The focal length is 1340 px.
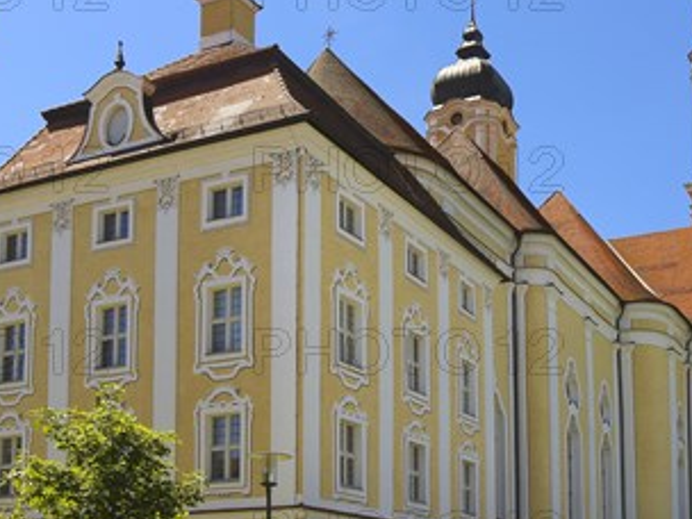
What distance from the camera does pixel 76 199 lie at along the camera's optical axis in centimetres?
3345

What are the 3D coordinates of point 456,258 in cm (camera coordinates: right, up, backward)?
(316, 3, -3841)

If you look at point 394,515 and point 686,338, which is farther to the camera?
point 686,338

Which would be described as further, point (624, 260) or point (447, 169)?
point (624, 260)

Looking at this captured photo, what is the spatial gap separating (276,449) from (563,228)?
31510mm

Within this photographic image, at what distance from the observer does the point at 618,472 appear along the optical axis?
5212 cm

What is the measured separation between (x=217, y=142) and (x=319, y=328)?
4.99 meters

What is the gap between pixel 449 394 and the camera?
1462 inches

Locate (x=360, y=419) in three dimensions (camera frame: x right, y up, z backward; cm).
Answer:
(35, -368, -3107)

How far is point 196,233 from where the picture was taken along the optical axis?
31.1m

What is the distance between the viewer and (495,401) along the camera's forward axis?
42.1 meters

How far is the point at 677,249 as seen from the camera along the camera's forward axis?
64.8 meters

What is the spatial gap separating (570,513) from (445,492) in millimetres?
11841

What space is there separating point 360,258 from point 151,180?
525cm

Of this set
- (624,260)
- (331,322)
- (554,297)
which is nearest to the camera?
(331,322)

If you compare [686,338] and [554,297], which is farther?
[686,338]

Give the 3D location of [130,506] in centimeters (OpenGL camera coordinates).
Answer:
(-372, -430, -2399)

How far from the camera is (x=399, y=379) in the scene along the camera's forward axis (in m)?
33.7

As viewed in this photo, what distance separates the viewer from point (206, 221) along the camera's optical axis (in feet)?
102

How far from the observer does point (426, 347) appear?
117 ft

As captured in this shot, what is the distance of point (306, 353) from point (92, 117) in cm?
919

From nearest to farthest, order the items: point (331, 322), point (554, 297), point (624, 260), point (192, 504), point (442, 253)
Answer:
point (192, 504), point (331, 322), point (442, 253), point (554, 297), point (624, 260)

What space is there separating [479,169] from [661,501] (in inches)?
615
